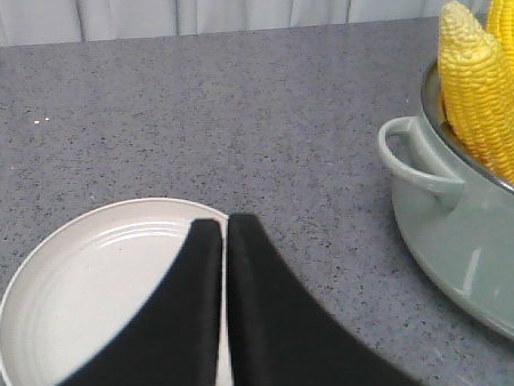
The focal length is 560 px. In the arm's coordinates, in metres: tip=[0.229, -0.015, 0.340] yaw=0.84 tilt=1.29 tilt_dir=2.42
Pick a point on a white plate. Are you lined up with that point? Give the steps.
White plate: pixel (87, 279)
Spot straight below the gripper: below the picture
Error right in the picture ~ -0.104 m
Error up in the picture ~ 0.190 m
Picture right, in the arm's axes = (cos(yaw), sin(yaw)) = (cos(0.84), sin(0.84)) = (0.667, 0.745)
Picture up, in the arm's axes = (-sin(yaw), cos(yaw)) = (-0.745, 0.667)
Move = error right * picture right + error up * picture up = -0.104 * (0.667, 0.745) + 0.190 * (-0.745, 0.667) = (-0.211, 0.049) m
New position = tip + move = (0.229, -0.015) + (-0.211, 0.049) = (0.018, 0.034) m
Length of the move = sqrt((-0.211)**2 + 0.049**2) = 0.217 m
Lined up (within 0.02 m)? 0.217 >= 0.02, so no
